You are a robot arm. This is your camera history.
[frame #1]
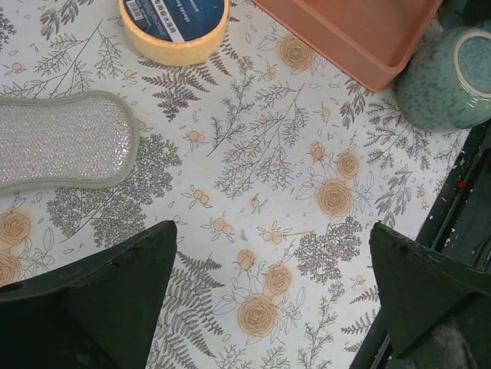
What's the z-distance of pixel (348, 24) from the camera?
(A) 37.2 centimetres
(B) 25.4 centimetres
A
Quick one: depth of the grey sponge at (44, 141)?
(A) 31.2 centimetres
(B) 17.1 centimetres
A
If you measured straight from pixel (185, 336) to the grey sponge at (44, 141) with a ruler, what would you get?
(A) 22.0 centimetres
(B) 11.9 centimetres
A
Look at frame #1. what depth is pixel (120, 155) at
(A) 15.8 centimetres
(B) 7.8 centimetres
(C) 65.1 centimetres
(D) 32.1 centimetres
D
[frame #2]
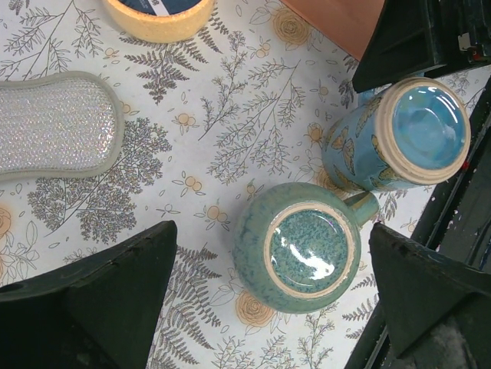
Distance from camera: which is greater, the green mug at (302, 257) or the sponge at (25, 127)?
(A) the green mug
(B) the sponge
B
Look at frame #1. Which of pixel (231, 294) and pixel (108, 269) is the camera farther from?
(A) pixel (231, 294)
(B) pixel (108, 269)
A
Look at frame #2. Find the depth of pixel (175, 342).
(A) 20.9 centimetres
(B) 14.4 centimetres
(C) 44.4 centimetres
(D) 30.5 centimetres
D
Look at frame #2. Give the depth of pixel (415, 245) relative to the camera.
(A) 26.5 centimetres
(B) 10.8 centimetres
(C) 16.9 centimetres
B
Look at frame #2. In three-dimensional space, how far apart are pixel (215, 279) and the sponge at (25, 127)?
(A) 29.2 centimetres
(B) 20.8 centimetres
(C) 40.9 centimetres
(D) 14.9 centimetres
B
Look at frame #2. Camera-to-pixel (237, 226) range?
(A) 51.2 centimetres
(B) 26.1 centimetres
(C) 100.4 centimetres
B
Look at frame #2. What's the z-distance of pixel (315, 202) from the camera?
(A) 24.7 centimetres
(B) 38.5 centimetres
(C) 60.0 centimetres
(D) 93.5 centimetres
A
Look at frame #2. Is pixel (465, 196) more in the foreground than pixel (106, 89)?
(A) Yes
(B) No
B
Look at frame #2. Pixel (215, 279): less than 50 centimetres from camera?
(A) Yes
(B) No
A
